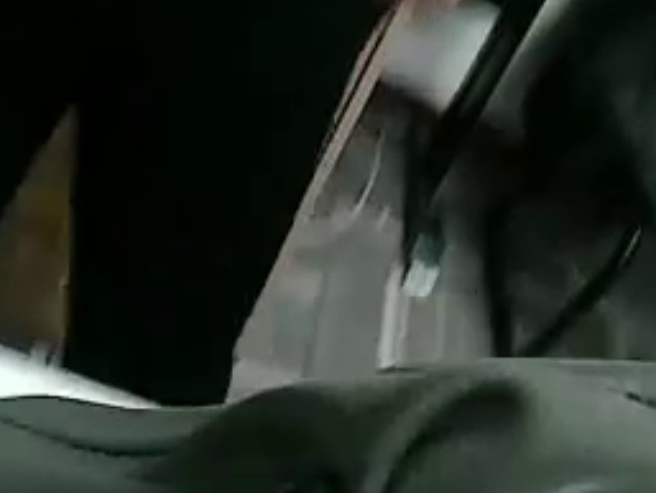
pixel column 524, row 131 z-depth = 2.05 m.
pixel column 292, row 269 z-depth = 1.72 m.
pixel column 241, row 371 z-depth = 1.52 m.
